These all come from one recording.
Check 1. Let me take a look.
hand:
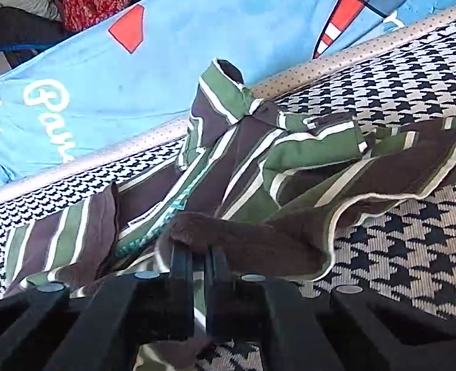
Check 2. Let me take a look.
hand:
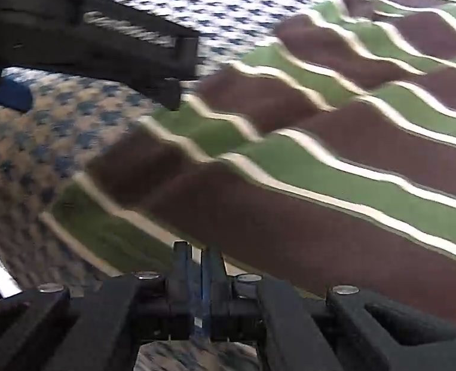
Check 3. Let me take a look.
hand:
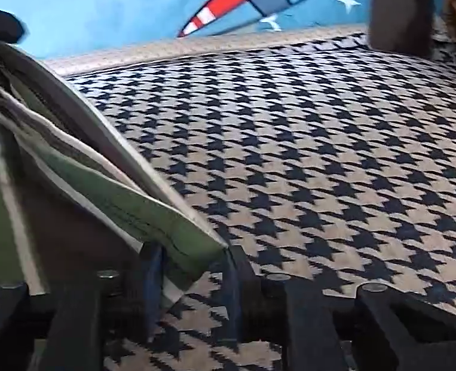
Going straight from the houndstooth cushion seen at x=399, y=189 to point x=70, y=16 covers 0.411 metres.
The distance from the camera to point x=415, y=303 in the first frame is 0.221 metres.
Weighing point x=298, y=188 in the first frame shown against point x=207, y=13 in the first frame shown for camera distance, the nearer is point x=298, y=188 in the first frame shown.
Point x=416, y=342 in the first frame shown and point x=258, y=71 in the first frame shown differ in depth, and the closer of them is point x=416, y=342 in the first frame shown.
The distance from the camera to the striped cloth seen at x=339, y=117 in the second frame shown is 0.213 metres.
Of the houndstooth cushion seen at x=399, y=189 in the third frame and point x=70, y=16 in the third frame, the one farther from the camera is point x=70, y=16 in the third frame.
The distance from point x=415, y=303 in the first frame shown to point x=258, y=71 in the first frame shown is 0.380 metres.
